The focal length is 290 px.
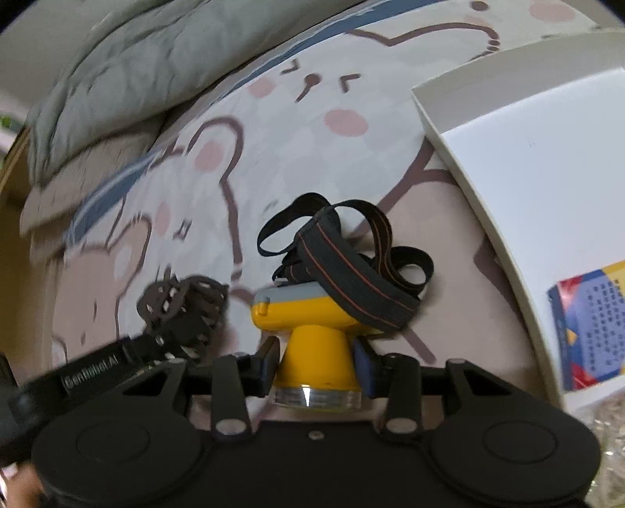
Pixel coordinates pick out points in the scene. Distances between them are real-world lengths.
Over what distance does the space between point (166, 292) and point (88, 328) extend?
1.028 feet

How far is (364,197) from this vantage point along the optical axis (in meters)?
0.203

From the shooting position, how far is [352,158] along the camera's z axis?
22.1 cm

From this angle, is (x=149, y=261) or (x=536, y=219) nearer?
(x=536, y=219)

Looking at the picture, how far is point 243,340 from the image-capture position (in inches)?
8.52

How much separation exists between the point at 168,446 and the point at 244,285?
192 mm

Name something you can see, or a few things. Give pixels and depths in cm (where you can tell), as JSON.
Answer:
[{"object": "white open box", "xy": [519, 164], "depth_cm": 15.0}, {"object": "yellow headlamp", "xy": [312, 344], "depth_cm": 11.4}, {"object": "colourful printed card", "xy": [586, 328]}]

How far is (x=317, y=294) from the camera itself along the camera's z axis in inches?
4.70

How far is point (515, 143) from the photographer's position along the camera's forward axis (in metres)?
0.154

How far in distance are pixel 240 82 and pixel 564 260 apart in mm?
412

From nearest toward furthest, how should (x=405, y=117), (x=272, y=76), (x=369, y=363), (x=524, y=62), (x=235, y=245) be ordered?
(x=369, y=363), (x=524, y=62), (x=405, y=117), (x=235, y=245), (x=272, y=76)

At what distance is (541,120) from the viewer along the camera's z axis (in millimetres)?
145

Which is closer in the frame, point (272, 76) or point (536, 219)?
point (536, 219)

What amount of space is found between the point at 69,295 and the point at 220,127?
43.6cm

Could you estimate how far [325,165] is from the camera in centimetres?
23.0

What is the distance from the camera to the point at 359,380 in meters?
0.107

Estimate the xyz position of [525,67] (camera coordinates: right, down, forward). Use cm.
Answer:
(15.2, -15.0, 13.2)

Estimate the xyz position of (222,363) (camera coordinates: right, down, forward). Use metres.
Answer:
(-0.031, 0.030, 0.088)
